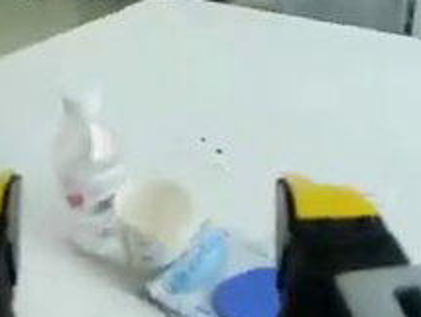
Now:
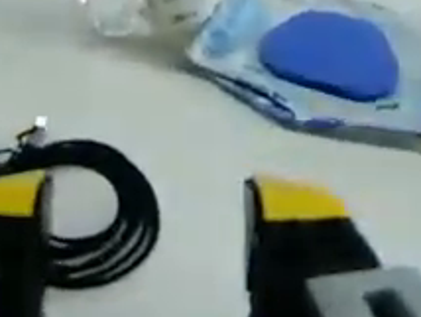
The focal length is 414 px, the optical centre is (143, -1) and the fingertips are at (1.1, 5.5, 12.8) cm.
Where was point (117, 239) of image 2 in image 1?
out of view
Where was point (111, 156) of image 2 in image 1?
out of view
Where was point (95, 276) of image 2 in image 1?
out of view
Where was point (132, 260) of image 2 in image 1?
out of view
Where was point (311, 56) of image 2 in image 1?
[257, 308]
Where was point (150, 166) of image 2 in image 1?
out of view
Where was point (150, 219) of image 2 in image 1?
out of view
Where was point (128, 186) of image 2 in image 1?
out of view
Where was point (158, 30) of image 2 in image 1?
[128, 261]
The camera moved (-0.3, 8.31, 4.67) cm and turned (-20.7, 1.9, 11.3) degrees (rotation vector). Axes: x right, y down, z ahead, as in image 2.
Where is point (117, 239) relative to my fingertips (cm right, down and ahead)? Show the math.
In image 1: out of view, so can't triangulate
Depth by eye ≈ 21.2 cm
Right of the camera ≈ -1.5 cm
Down from the camera ≈ 14.0 cm
Offset = (right, down, depth) − fingertips = (-1.5, 14.0, 21.2) − (1.1, 5.5, 12.8) = (-2.6, 8.5, 8.4) cm
Is that point where the fingertips would close? no
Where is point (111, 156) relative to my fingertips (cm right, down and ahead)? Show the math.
In image 1: out of view, so can't triangulate
Depth by eye ≈ 26.2 cm
Right of the camera ≈ -2.2 cm
Down from the camera ≈ 10.5 cm
Offset = (right, down, depth) − fingertips = (-2.2, 10.5, 26.2) − (1.1, 5.5, 12.8) = (-3.3, 5.0, 13.4) cm
Is that point where the fingertips would close? no
